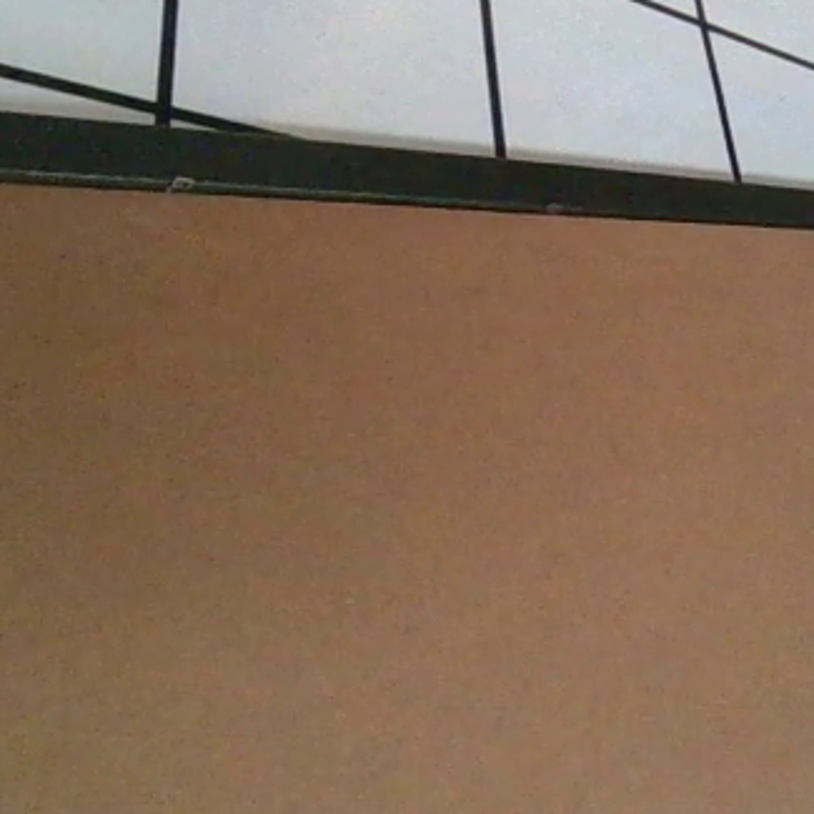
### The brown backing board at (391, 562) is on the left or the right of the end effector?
Left.

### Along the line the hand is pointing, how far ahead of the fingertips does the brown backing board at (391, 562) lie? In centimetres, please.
10.9cm.

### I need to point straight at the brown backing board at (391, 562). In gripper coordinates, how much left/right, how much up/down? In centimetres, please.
Left by 1.3cm and down by 7.5cm.

